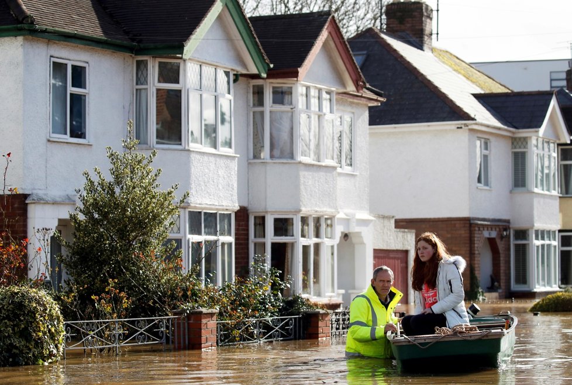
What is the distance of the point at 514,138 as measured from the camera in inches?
1609

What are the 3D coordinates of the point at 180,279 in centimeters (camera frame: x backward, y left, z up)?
(-1970, 184, -152)

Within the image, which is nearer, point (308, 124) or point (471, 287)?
point (308, 124)

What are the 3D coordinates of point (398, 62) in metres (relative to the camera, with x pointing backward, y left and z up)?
(-40.16, -4.00, 4.61)

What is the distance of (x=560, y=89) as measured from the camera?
4859 centimetres

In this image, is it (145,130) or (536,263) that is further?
(536,263)

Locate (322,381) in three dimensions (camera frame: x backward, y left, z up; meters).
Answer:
(-13.36, -0.43, -2.24)

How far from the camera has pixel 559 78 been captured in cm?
6869

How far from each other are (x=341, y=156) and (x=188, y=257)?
8619 mm

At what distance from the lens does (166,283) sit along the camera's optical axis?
64.0ft

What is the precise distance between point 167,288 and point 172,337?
36.8 inches

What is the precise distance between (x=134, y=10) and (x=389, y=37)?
62.3ft

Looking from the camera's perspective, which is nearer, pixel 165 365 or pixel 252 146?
pixel 165 365

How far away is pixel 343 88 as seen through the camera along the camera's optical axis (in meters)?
28.8

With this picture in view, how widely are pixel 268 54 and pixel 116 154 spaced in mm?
8409

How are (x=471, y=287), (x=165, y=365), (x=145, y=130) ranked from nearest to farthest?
(x=165, y=365) < (x=145, y=130) < (x=471, y=287)

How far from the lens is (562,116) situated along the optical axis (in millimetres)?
43000

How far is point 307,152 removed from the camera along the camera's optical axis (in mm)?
27344

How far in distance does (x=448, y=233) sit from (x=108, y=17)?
57.7ft

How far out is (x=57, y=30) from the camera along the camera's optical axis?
21156mm

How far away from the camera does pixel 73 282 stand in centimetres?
1947

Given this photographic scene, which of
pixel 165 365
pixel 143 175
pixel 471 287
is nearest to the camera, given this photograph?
pixel 165 365

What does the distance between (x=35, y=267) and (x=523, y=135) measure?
23878 mm
